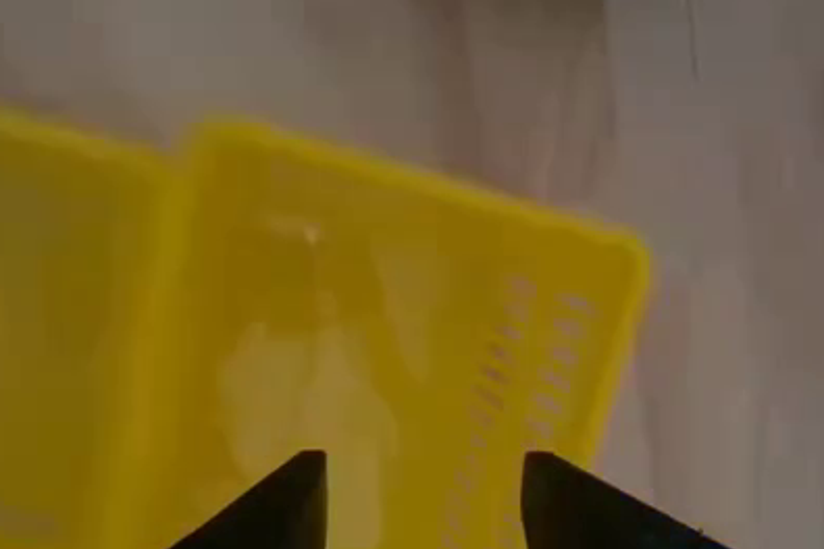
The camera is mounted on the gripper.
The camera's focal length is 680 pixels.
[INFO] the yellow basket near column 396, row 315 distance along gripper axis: 105 millimetres
